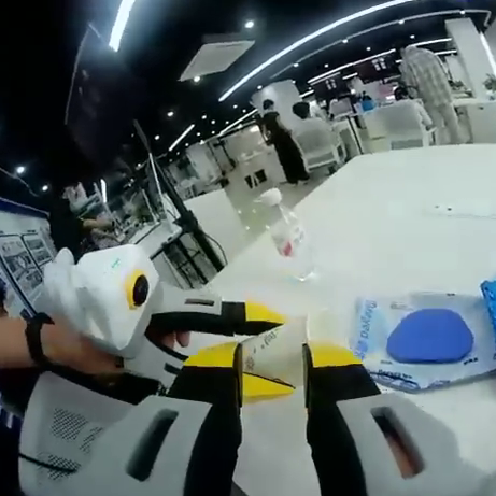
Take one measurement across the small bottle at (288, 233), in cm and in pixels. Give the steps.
Actual span ≈ 5.7 cm
Endpoints: (273, 241), (303, 227)
Span in the image = √((303 − 273)² + (241 − 227)²) = 33 px
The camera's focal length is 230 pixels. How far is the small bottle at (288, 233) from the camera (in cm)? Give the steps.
Depth = focal length × actual span ÷ span in the image = 230 × 5.7 ÷ 33 = 39.7 cm
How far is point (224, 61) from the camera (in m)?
2.410
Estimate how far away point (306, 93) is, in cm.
466.3
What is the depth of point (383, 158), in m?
0.837
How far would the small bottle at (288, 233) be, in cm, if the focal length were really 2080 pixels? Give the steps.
Depth = focal length × actual span ÷ span in the image = 2080 × 5.7 ÷ 33 = 359.3 cm
